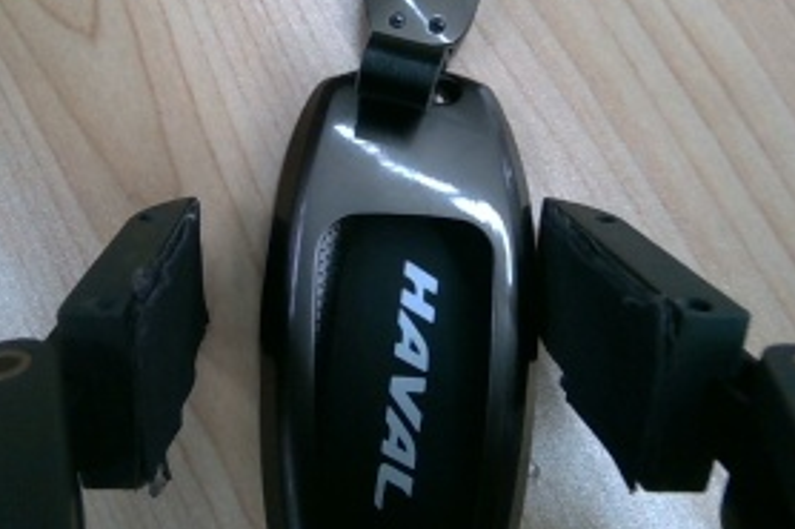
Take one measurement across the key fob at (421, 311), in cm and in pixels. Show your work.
True size ≈ 3.4 cm
Edges: (264, 311), (527, 311)
Size in pixels = 527 - 264 = 263 px
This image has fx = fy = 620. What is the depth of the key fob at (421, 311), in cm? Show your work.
Depth = focal length · true size / size in pixels = 620 · 3.4 / 263 = 8.0 cm
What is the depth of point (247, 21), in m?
0.116
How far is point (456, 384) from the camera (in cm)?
8.7
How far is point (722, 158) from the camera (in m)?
0.111
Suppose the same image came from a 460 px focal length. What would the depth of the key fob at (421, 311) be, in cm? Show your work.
Depth = focal length · true size / size in pixels = 460 · 3.4 / 263 = 5.9 cm
